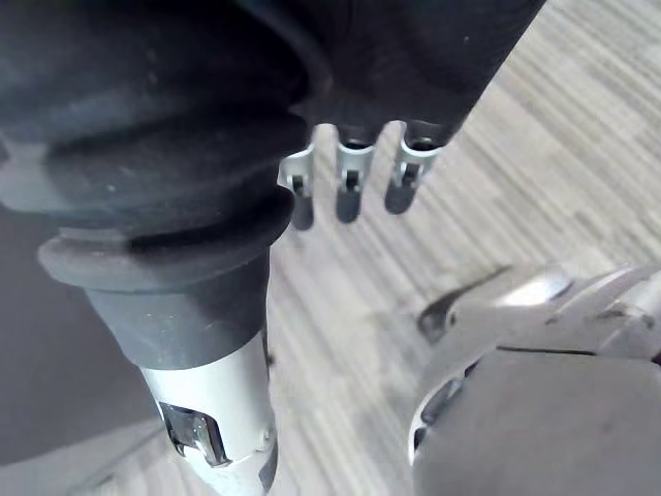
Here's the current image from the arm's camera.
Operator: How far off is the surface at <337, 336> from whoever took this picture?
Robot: 64.9 cm.
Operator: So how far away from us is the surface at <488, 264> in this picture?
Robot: 55.9 cm.
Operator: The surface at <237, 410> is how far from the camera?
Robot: 7.7 cm.
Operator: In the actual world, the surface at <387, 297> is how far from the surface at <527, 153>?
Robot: 36.3 cm.
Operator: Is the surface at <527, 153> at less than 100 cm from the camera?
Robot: Yep.
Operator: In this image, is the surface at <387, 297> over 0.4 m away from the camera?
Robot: Yep.
